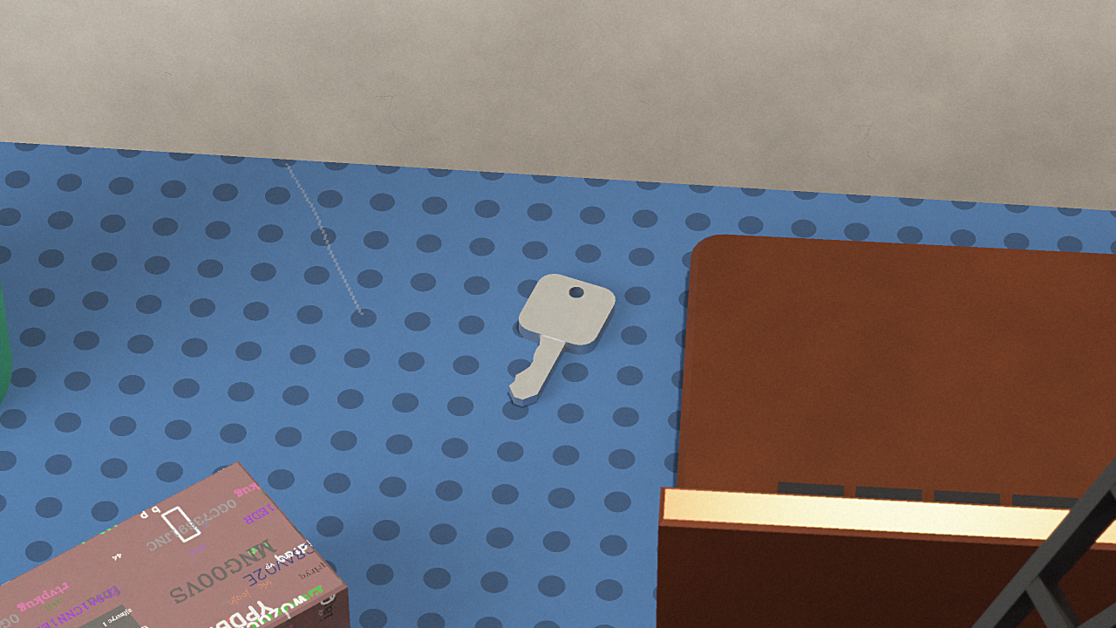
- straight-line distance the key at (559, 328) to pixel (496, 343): 0.017 m
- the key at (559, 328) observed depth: 1.000 m
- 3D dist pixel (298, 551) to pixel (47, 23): 0.356 m
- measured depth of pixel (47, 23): 1.215 m
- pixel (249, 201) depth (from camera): 1.036 m
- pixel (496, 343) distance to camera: 1.001 m
